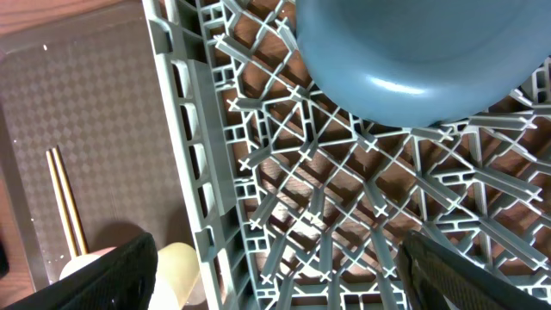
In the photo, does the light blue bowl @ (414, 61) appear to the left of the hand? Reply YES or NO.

NO

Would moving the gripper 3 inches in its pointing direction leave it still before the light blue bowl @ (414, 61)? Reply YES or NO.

YES

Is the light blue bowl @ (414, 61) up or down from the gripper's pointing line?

up

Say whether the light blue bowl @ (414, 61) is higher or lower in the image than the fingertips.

higher

